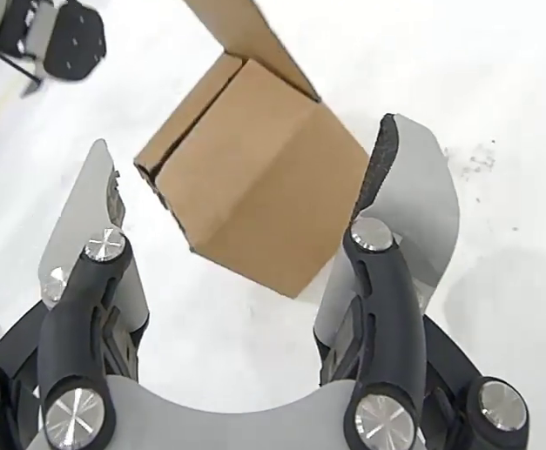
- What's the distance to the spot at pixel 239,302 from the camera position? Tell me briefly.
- The depth of the spot at pixel 239,302 is 25 cm.
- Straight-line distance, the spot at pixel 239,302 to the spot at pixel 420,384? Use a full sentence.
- The vector from the spot at pixel 239,302 to the spot at pixel 420,384 has a length of 19 cm.
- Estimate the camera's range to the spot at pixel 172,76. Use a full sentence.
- Measured from the camera, the spot at pixel 172,76 is 39 cm away.
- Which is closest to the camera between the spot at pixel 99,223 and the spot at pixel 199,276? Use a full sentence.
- Of the spot at pixel 199,276 and the spot at pixel 99,223, the one nearer the lens is the spot at pixel 99,223.
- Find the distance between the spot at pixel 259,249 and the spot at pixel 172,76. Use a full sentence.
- The spot at pixel 259,249 and the spot at pixel 172,76 sit about 26 cm from each other.
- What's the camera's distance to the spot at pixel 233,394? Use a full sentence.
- The photo places the spot at pixel 233,394 at a depth of 23 cm.
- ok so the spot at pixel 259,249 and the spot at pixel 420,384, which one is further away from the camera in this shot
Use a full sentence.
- As for the spot at pixel 259,249 and the spot at pixel 420,384, the farther away is the spot at pixel 259,249.
